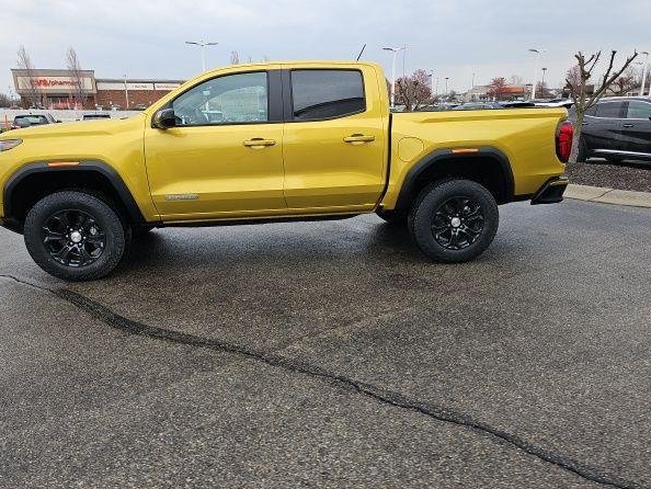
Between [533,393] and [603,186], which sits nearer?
[533,393]

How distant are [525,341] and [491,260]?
6.33 feet

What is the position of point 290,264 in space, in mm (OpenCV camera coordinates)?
(-345, 202, 5300)

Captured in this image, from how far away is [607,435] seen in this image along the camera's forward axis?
2.53 m

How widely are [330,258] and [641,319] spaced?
280cm

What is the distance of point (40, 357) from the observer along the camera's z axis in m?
3.42

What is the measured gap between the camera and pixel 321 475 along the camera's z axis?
7.57 ft

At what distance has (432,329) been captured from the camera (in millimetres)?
3747

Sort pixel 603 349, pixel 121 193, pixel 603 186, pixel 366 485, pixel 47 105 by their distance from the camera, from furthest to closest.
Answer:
pixel 47 105 > pixel 603 186 > pixel 121 193 > pixel 603 349 > pixel 366 485

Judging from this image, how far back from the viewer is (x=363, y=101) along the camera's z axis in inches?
196

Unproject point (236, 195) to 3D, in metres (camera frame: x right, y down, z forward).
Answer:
(-0.81, -0.44, 4.83)

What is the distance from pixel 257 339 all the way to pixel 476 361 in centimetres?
144

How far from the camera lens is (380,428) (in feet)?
8.60

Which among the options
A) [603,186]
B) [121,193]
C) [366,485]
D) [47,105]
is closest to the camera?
[366,485]

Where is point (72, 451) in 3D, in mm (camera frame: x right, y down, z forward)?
(-1184, 968, 2487)

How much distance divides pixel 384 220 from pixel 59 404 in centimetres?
491

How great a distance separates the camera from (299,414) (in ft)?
9.01

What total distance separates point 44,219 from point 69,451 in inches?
112

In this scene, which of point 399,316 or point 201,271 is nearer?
point 399,316

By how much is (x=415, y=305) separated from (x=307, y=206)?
4.84ft

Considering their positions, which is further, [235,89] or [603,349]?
[235,89]

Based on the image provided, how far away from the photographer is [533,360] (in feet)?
10.8

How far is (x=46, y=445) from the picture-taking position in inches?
99.7
